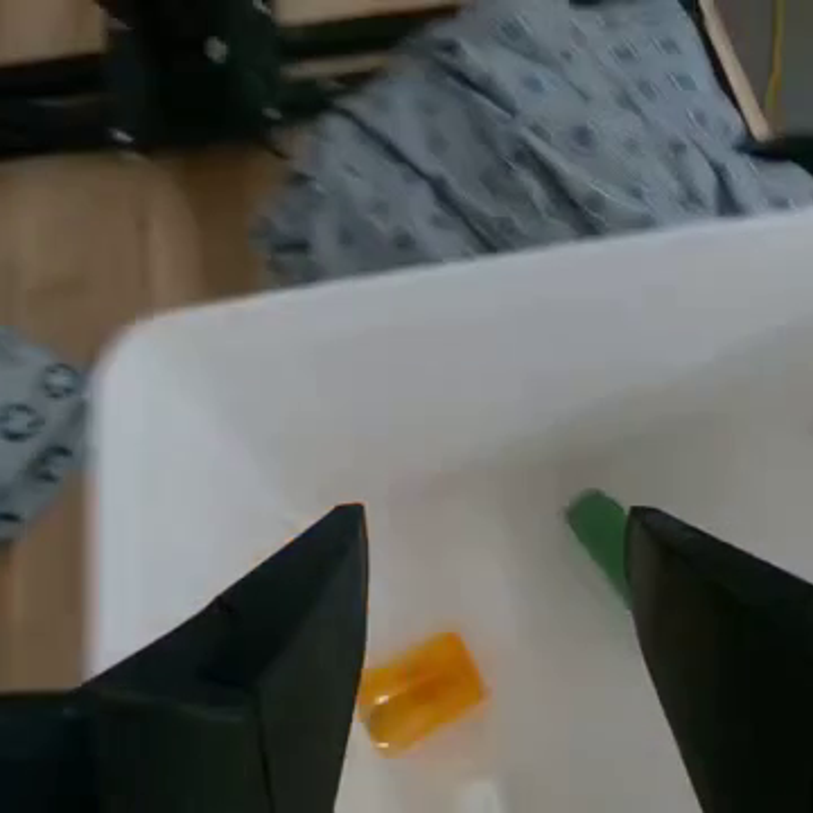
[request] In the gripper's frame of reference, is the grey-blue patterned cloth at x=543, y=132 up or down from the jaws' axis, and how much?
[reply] Up by 5.8 cm.
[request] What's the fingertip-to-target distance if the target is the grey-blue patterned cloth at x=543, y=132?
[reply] About 34.5 cm.
